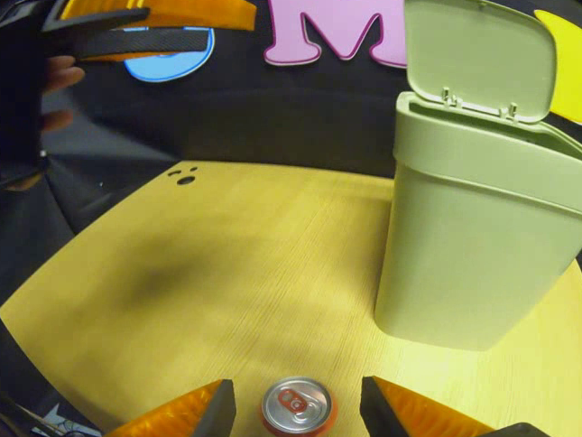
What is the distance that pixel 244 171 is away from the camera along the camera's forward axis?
77.4 cm

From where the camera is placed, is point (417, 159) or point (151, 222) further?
point (151, 222)

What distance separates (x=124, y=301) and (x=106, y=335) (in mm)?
75

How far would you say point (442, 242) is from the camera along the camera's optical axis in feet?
0.693

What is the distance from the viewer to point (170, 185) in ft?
2.478

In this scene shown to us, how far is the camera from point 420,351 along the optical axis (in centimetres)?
28.3

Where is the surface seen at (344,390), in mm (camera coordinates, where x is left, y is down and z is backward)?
(-58, 202, -253)

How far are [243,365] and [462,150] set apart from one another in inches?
12.78

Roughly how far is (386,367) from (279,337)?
13.6 centimetres

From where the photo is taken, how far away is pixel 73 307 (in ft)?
1.274

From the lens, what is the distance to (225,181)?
28.71 inches

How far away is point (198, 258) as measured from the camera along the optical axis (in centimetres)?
47.4

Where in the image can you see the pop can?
(299,408)

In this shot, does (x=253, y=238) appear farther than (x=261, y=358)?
Yes

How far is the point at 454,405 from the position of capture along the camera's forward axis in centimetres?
21.0

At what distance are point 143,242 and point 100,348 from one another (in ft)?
0.878

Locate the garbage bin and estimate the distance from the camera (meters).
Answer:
(479, 236), 0.192 meters

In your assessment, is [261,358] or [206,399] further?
[261,358]

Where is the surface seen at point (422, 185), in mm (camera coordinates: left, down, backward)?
(-95, -30, -197)
